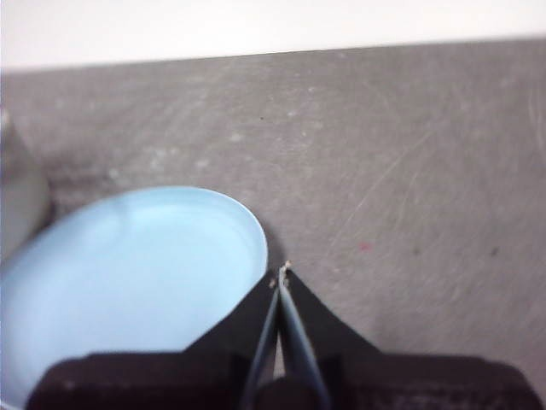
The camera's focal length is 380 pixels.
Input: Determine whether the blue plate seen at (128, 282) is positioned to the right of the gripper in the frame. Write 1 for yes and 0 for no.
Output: 0
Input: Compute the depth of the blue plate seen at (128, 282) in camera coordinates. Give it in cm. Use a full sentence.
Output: Seen from the camera, the blue plate seen at (128, 282) lies at a depth of 29.8 centimetres.
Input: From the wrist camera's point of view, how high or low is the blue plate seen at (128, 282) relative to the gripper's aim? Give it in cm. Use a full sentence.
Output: To line the gripper up with the blue plate seen at (128, 282) in its own frame, it must move 9.2 centimetres down.
